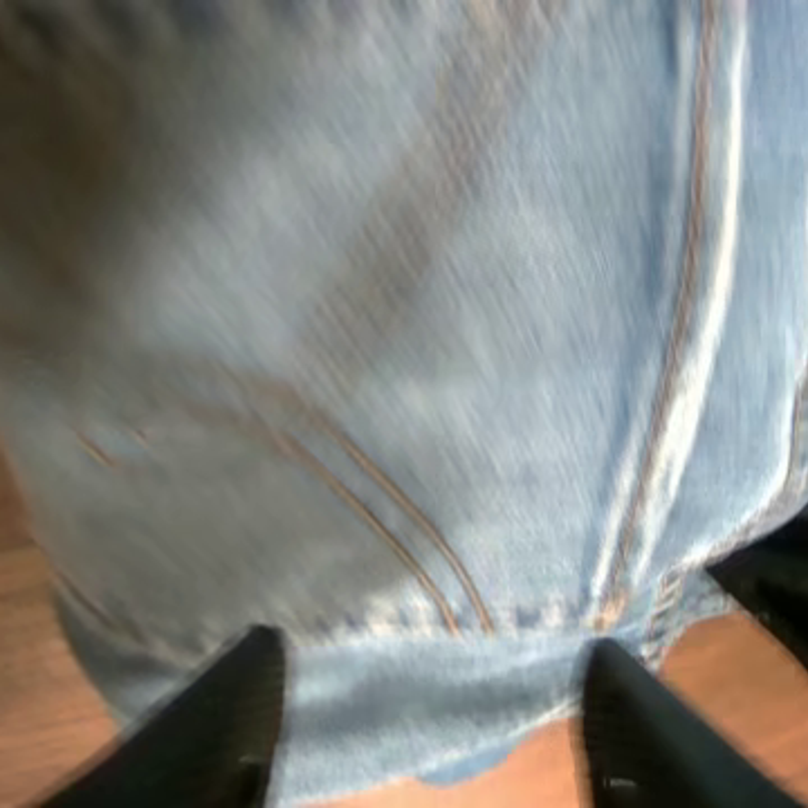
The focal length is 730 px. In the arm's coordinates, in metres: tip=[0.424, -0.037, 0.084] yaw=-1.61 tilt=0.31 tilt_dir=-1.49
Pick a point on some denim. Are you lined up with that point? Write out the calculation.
Denim: pixel (463, 295)
Spot straight below the gripper: (322, 403)
Gap right in the picture ≈ 0.035 m
Gap up in the picture ≈ 0.023 m
Picture right, in the arm's axes = (cos(yaw), sin(yaw)) = (cos(-1.61), sin(-1.61)) = (-0.039, -0.999)
Picture up, in the arm's axes = (-sin(yaw), cos(yaw)) = (0.999, -0.039)
Move = gap right × picture right + gap up × picture up = 0.035 × (-0.039, -0.999) + 0.023 × (0.999, -0.039) = (0.022, -0.036) m
Target = tip + move = (0.424, -0.037) + (0.022, -0.036) = (0.446, -0.073) m
Length of the move = √(0.022² + (-0.036)²) = 0.042 m
Lined up (within 0.02 m)? 0.042 ≥ 0.02, so no
